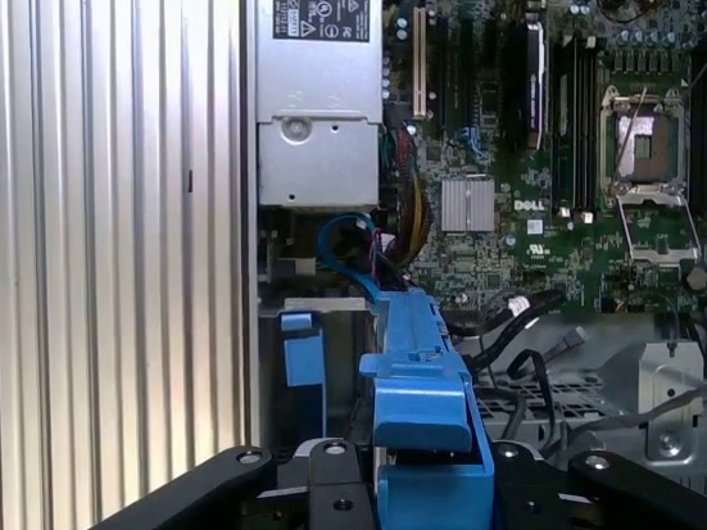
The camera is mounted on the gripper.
Q: How far into the scene is the blue carrier at <421, 389>, counting from the camera in millimeters? Number only.
A: 112
Q: depth from camera for pixel <318, 461>
Report lengths in millimeters. Number only.
A: 108
Q: Quick one: depth of pixel <9, 338> in millimeters? Number only.
A: 427
